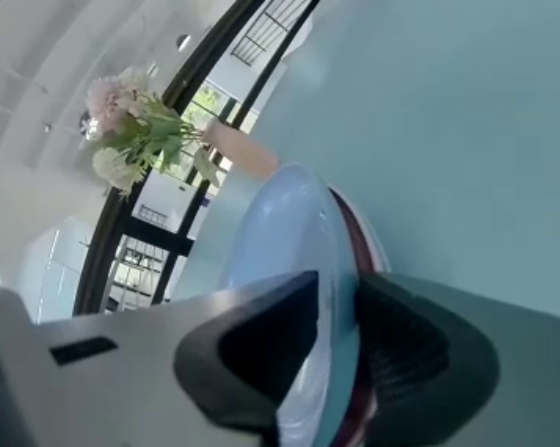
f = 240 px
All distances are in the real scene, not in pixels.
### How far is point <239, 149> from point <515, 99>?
That's roughly 359 mm.

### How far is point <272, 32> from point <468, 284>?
That's roughly 6953 mm.

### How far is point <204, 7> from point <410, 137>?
That's roughly 7168 mm.

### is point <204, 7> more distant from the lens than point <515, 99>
Yes.

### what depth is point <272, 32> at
The depth is 4953 mm.

